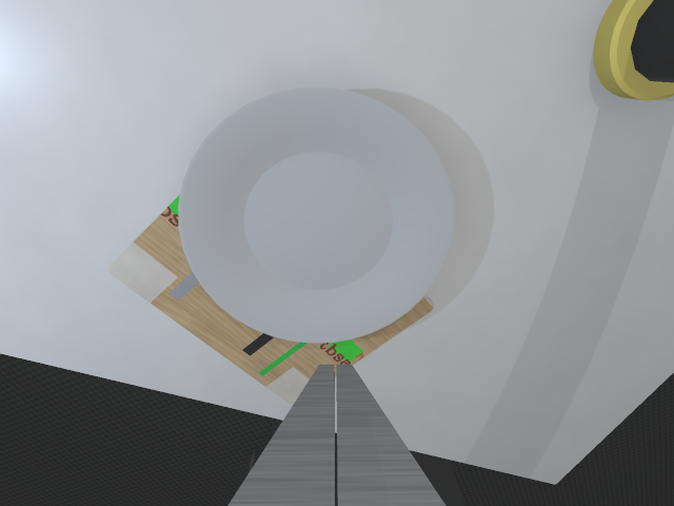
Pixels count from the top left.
The spot at (126, 324): less than 600 mm from camera? Return a boolean. True
Find the distance between the plate at (316, 215) and the camera. Measure in mm. No need to be exact. Just the number. 329
Between the spot at (131, 500) and the spot at (532, 467), what's the distance? Measure in mm. No need to be exact. Just the number. 2259
How far is the spot at (532, 467) from me, looking through this camera? Measure in mm. No need to be exact. Just the number. 517
Which is closest to the camera between the spot at (131, 500) and the spot at (447, 422)? spot at (447, 422)
Estimate the distance between the camera and the spot at (453, 415). Measure in mm. No need to be exact. Just the number. 462
